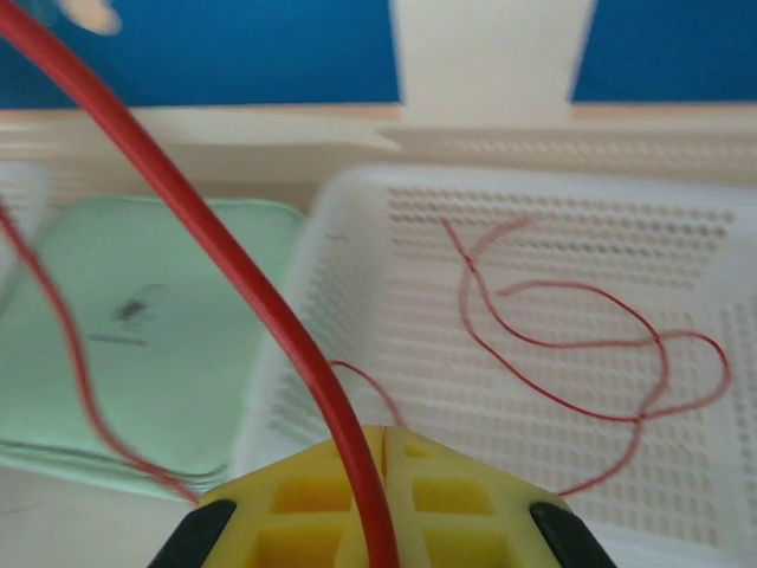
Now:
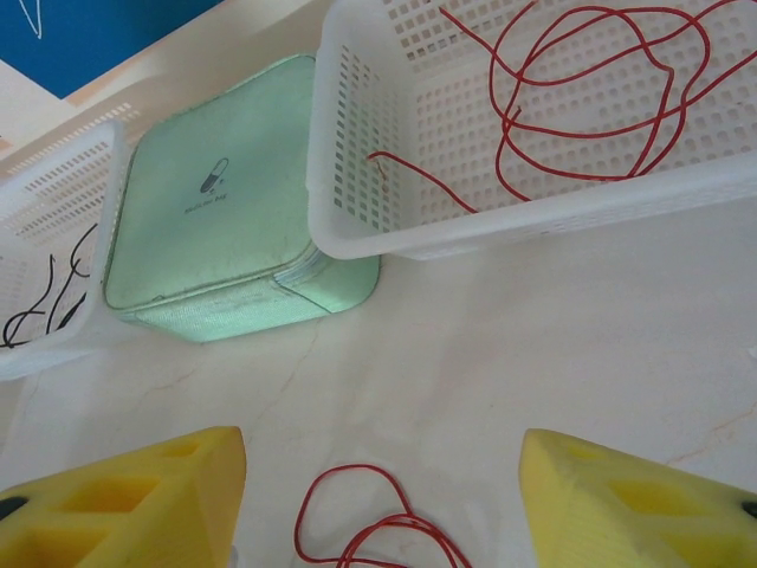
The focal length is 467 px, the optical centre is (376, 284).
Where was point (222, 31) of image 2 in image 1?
[207, 129]
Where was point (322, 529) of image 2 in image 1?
out of view
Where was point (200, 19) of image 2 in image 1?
[186, 111]
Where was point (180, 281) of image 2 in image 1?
[53, 433]
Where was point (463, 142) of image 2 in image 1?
[421, 358]
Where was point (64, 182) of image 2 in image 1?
out of view
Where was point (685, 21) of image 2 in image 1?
[652, 332]
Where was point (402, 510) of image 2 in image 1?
out of view
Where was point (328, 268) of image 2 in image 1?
hidden
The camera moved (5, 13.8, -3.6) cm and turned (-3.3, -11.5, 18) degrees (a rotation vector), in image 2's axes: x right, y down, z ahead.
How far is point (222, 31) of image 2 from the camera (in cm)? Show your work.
Same point in image 1: (207, 129)
Lens distortion: small
Corrected for the turn = (207, 129) rotated by (3.3, 11.5, -18) degrees = (263, 153)
Parallax in y = 153 - 31 = 122 px
Pixels from centre = 153 - 284 = -131 px
Depth = (focal length · move down - pixels from centre · move ahead) / parallax = (467 · 13.8 - (-131) · (-3.6)) / 122 = (6444.6 - 471.6) / 122 = 5973 / 122 = 49.0 cm
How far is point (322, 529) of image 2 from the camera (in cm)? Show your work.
Same point in image 1: out of view, so can't triangulate
Estimated depth ≈ 35.3 cm
